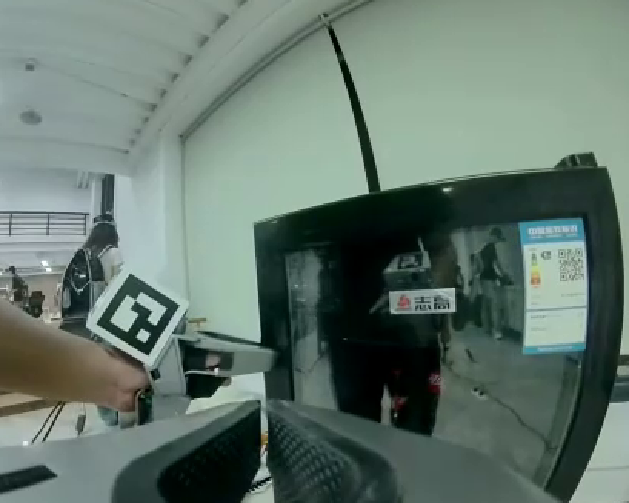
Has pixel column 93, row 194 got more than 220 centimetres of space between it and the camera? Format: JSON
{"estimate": true}

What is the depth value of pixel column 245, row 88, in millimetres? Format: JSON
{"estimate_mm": 1588}

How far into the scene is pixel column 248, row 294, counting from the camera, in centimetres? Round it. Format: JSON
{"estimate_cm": 150}

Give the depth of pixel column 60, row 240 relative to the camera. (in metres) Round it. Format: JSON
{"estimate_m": 4.17}

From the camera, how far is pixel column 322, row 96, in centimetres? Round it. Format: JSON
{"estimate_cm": 125}

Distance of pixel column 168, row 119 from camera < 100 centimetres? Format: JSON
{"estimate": false}

